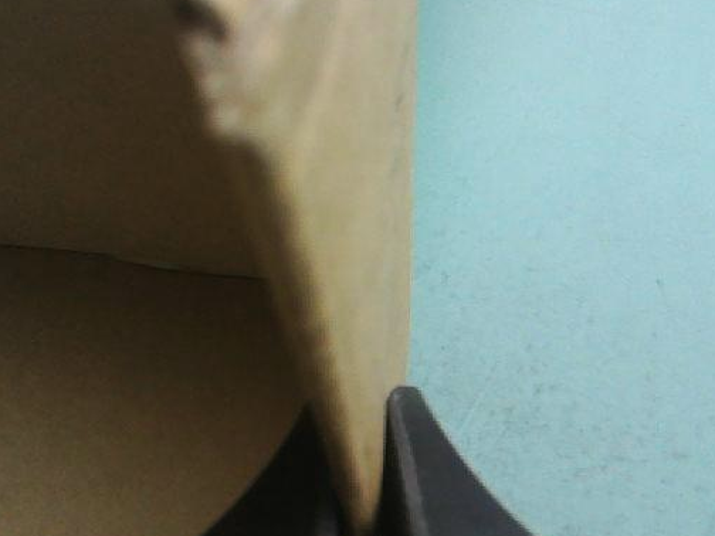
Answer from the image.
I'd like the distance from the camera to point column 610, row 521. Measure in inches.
9.4 in
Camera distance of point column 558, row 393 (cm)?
26.2 cm
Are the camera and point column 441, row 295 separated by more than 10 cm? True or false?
true
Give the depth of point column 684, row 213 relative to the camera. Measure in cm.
30.7 cm
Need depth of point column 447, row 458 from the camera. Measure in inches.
3.7 in
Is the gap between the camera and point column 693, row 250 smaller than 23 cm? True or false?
false
